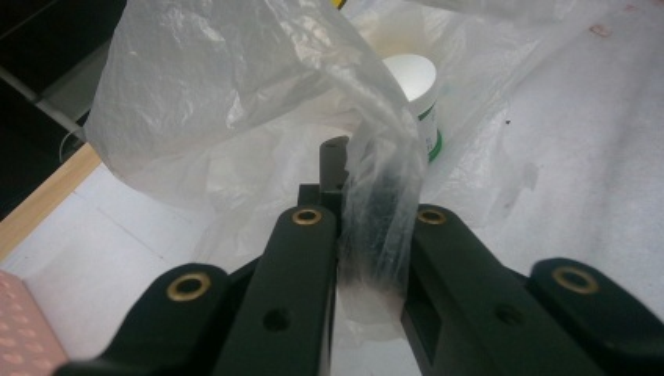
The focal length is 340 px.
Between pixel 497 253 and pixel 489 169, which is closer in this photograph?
pixel 497 253

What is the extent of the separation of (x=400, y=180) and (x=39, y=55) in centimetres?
162.8

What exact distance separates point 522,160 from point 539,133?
0.071 ft

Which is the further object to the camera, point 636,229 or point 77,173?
point 77,173

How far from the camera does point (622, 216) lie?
15.7 cm

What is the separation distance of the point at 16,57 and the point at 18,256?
4.300 feet

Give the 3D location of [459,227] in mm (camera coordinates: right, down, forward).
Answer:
(29, 9, 79)

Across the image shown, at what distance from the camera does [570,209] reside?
166mm

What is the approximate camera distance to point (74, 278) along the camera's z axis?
247 mm

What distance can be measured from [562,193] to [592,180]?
0.052 feet

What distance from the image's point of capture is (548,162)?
0.184 metres

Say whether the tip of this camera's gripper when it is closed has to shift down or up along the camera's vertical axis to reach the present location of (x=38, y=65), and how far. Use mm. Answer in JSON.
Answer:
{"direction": "up", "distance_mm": 442}

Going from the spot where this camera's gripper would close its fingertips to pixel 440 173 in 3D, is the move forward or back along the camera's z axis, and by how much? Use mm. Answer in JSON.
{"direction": "forward", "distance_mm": 93}

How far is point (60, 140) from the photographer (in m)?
1.356

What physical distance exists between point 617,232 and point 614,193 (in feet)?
0.070

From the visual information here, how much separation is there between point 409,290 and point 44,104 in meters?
1.624

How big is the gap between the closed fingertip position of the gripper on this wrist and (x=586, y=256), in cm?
12.4

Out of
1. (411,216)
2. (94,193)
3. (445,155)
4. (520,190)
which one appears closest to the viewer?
(411,216)

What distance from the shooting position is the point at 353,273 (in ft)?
0.289

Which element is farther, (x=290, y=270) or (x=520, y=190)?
(x=520, y=190)

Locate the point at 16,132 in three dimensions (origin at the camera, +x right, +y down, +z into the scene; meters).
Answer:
(-1.183, -0.211, 1.263)

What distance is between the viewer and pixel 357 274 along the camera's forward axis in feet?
0.286

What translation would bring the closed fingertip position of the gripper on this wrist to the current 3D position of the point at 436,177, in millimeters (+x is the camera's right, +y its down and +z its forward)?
(56, -2, 93)

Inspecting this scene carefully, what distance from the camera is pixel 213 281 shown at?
63 mm

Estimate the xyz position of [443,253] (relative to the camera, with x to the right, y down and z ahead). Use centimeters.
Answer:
(2.2, 1.3, 6.8)

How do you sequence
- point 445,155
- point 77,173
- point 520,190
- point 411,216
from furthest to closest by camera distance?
point 77,173
point 445,155
point 520,190
point 411,216

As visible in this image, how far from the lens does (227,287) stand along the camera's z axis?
0.205 feet
